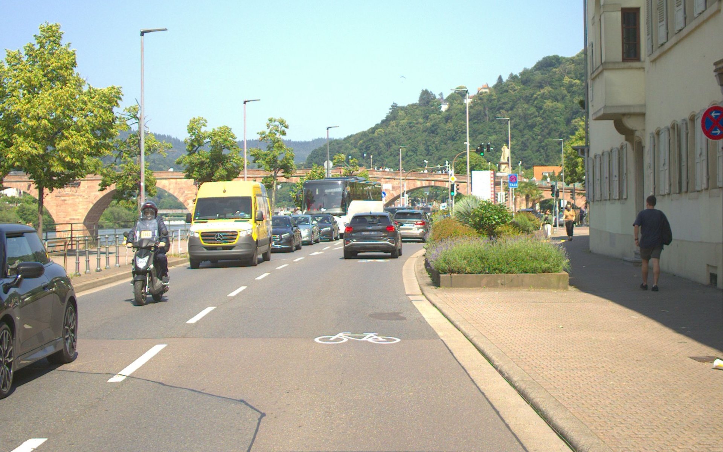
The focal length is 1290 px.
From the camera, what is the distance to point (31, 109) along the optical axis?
42752mm

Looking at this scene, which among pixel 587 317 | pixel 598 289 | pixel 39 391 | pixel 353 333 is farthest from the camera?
pixel 598 289

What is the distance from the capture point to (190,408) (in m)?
9.74

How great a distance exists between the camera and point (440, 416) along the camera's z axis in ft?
31.6

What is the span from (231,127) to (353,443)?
59.7 meters

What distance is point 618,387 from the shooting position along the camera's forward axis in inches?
427

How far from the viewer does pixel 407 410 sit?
9.80 meters

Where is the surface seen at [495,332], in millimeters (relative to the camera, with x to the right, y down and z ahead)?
(1649, 1332, 15591)

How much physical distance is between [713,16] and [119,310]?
1217 cm

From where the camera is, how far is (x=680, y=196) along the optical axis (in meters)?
27.9

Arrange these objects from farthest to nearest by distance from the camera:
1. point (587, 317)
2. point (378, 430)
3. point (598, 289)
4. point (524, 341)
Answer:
point (598, 289)
point (587, 317)
point (524, 341)
point (378, 430)

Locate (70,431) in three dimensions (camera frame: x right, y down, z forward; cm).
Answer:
(-194, 140, 868)

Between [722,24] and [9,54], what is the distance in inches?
1053

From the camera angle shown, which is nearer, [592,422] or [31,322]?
[592,422]

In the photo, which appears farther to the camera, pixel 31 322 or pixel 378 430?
pixel 31 322

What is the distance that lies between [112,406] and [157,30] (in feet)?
102

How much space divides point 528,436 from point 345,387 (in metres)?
2.51

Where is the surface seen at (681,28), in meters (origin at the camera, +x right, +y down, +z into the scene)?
(6.93, -4.11, 27.76)

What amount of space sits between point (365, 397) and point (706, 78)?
644 inches

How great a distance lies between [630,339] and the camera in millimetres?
15084

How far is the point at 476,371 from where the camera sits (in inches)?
485

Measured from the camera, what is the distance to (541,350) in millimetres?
13661

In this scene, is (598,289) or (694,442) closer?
(694,442)
